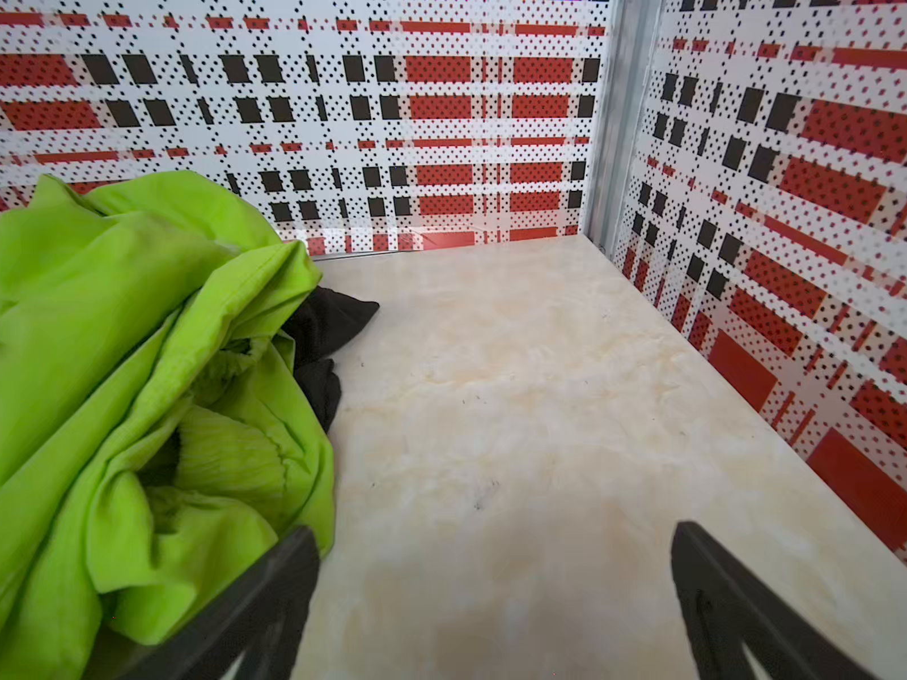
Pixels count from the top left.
**Please report the left/right offset of the green cloth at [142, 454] from the gripper. A rough figure will do.**
5 inches to the left

**The green cloth is how far from the camera? A rough figure will do.**
5 inches

